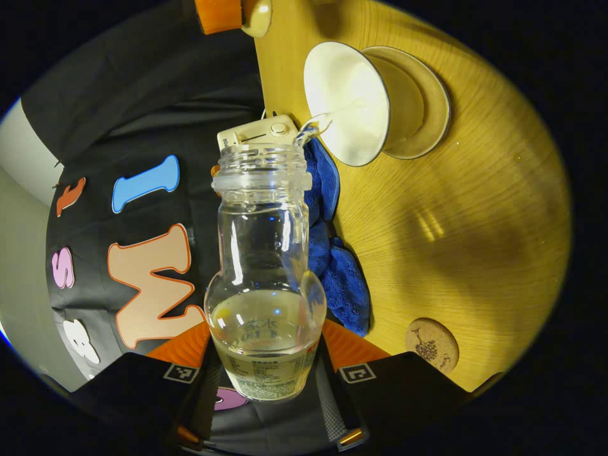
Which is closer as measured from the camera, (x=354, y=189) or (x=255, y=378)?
(x=255, y=378)

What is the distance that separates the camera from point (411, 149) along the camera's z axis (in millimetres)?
98

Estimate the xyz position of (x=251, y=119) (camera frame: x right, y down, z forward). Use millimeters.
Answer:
(-163, -429, 591)

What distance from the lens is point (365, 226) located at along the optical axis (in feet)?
0.767

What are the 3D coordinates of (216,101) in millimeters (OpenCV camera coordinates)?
(-308, -560, 581)

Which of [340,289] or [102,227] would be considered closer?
[340,289]

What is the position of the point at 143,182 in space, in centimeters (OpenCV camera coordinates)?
(-48.4, -16.9, 46.3)

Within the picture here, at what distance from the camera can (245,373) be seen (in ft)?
0.248

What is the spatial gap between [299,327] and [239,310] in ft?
0.093

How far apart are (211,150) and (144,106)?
1.319 feet

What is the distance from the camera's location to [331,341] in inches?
3.92

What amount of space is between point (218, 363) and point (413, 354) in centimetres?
10.5

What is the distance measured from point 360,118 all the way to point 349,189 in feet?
0.539

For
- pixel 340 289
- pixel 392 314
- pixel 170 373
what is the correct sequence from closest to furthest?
pixel 170 373 < pixel 392 314 < pixel 340 289

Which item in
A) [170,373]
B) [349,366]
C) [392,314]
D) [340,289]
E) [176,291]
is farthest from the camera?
[176,291]

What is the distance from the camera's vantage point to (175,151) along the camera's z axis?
0.512 m

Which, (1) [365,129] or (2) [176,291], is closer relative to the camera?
(1) [365,129]

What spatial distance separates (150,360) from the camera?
2.08 inches

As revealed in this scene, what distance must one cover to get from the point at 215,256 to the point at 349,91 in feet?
1.524

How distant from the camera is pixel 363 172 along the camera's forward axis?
0.645ft

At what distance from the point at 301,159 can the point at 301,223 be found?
0.030 metres

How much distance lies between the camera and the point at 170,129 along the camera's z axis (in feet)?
1.744

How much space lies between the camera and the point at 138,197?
1.457 ft
